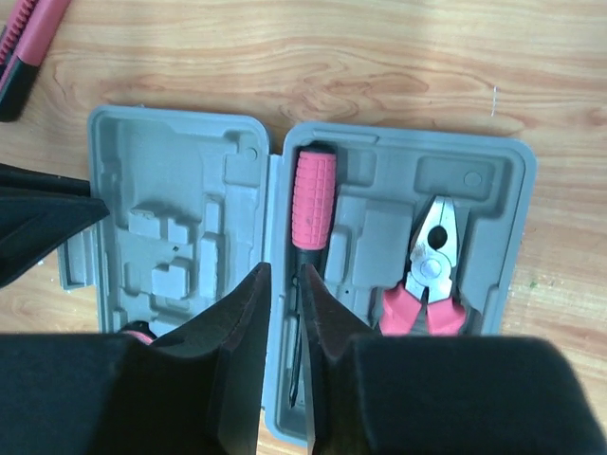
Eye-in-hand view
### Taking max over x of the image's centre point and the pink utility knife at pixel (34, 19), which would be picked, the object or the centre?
the centre

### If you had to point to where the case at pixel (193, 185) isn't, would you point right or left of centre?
right

